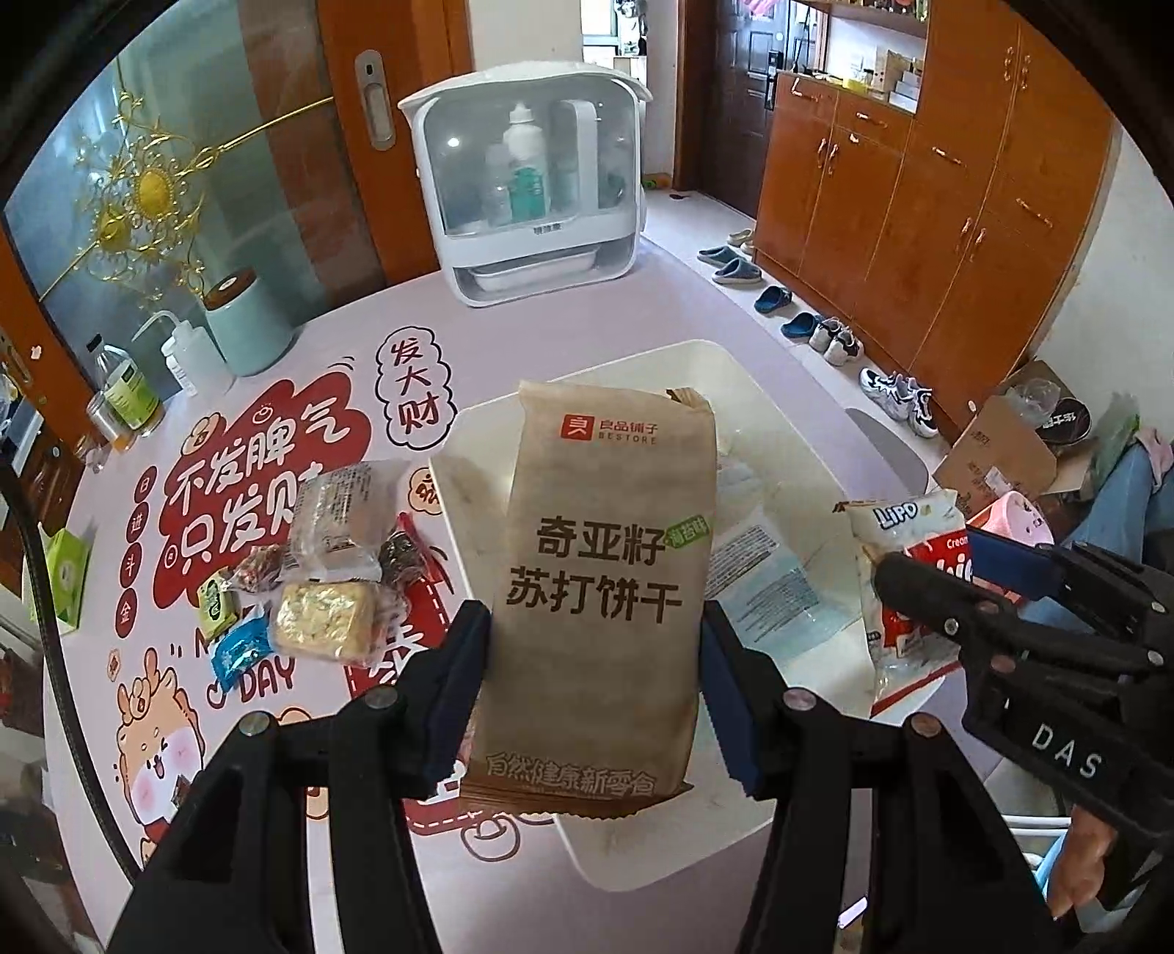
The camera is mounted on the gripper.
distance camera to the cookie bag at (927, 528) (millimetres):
123
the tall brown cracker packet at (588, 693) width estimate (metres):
0.051
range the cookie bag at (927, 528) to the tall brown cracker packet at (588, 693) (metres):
0.125
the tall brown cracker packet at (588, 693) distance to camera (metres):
0.102
